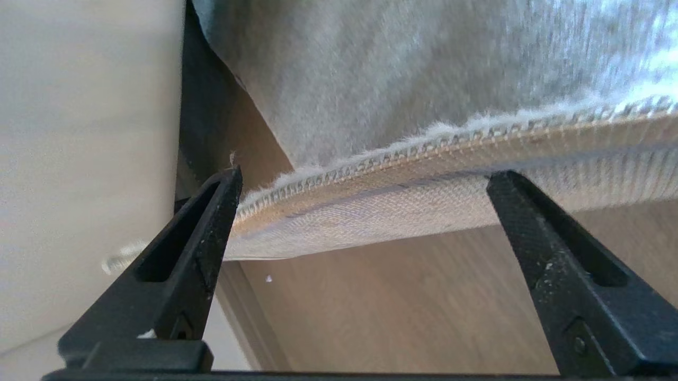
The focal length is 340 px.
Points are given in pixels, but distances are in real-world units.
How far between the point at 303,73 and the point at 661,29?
0.294 meters

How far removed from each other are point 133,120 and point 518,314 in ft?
1.196

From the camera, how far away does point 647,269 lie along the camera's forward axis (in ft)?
0.633

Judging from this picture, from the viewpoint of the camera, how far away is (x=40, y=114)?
0.243 m

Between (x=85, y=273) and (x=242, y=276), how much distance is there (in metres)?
0.307

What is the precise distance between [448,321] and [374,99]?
22.2cm

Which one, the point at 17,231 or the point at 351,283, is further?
the point at 351,283

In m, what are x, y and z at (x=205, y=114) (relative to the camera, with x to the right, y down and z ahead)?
(-0.264, -0.151, 0.660)

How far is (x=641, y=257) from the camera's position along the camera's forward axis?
0.195m

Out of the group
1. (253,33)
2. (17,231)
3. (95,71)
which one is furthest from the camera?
(253,33)

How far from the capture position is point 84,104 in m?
0.260

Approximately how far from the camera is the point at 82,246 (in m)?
0.413

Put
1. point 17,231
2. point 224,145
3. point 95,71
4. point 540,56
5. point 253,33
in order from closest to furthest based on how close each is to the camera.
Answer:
point 540,56 → point 95,71 → point 17,231 → point 253,33 → point 224,145

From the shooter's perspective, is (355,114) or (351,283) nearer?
(355,114)

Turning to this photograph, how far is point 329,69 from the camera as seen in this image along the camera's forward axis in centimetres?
34.1

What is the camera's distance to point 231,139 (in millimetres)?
598

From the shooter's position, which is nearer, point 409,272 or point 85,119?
point 85,119

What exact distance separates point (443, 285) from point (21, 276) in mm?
471

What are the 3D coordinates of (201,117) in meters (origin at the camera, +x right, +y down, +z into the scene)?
(-0.282, -0.148, 0.680)

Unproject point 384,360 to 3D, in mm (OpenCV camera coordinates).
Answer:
(54, 216, 434)

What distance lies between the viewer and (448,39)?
0.774ft

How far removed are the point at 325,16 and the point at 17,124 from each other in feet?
0.849

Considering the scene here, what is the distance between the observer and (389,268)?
1.225ft
